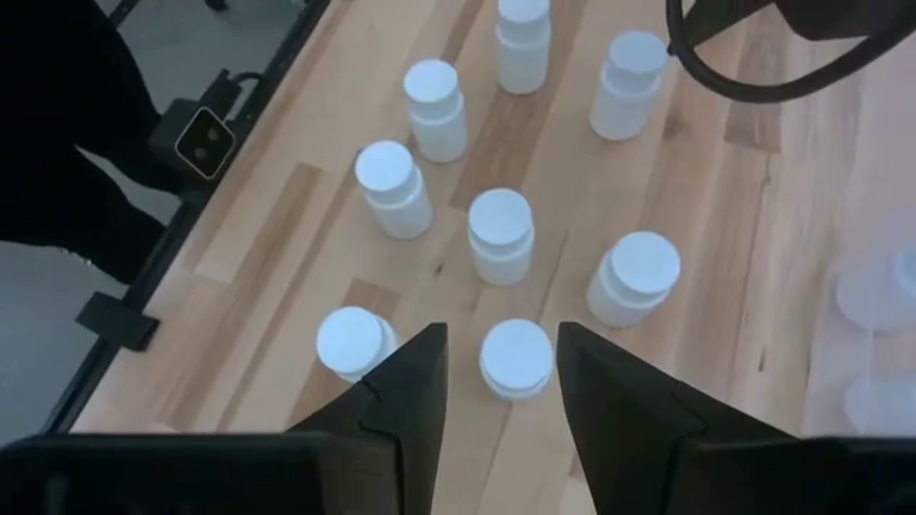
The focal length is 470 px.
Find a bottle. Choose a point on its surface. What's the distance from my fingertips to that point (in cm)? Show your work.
Where the fingertips would meet: pixel (504, 339), depth ≈ 10.9 cm
Bottle: pixel (390, 178), depth ≈ 28.0 cm
Ahead = object depth − fingertip depth = 28.0 − 10.9 = 17.1 cm
Right of the fingertips ≈ -5.2 cm
Down from the fingertips ≈ -6.8 cm
Total distance = √(ahead² + right² + down²) = √(17.1² + (-5.2)² + (-6.8)²) = 19.1 cm
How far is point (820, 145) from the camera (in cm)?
33.7
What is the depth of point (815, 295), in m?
0.299
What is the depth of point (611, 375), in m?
0.076
